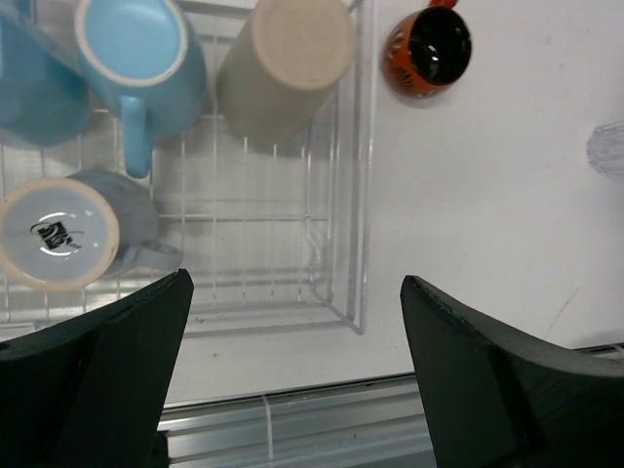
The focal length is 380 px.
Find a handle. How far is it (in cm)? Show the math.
Pixel: (137, 134)
Edge pixels: (124, 138), (152, 135)
Span in the image = sqrt((152 - 124)^2 + (138 - 135)^2) = 28 px
Real span: about 1.9 cm
Depth = focal length * real span / span in the image = 380 * 1.9 / 28 = 25.8 cm
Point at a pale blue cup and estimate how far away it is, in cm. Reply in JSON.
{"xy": [139, 49], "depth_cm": 20.8}
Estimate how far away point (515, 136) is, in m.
0.461
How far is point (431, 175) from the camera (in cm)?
43.5
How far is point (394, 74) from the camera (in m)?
0.382
